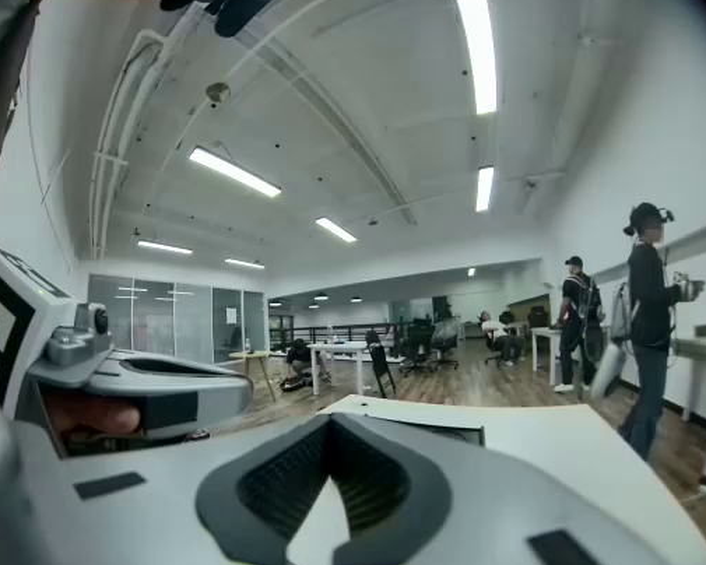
<question>What's the distance from my viewpoint to the spot at 280,334?</question>
<answer>5.02 m</answer>
<question>What's the distance from my viewpoint to the spot at 362,168?</question>
<answer>3.12 m</answer>
<question>What's the distance from my viewpoint to the spot at 459,202?</question>
<answer>3.79 m</answer>
<question>What's the distance from my viewpoint to the spot at 404,281?</question>
<answer>4.98 m</answer>
